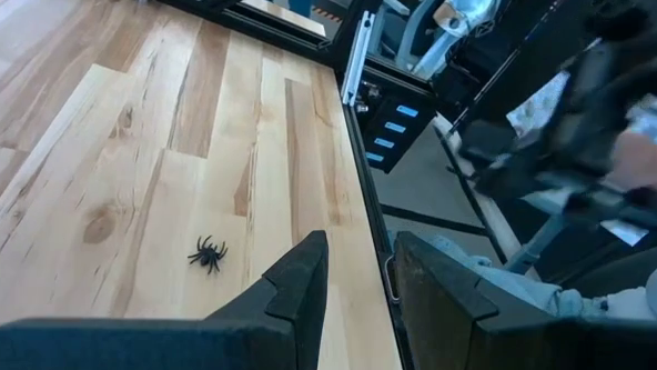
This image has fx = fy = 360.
Of the surface at x=350, y=298 and the surface at x=421, y=268, the one sitting further away is the surface at x=350, y=298.
The depth of the surface at x=18, y=48 is 0.354 m.
The photo places the surface at x=7, y=79 at a depth of 0.323 m.
The surface at x=18, y=48 and the surface at x=503, y=210 sit about 2.539 m from each other.
The distance between the lens and the surface at x=148, y=228 is 0.288 m.
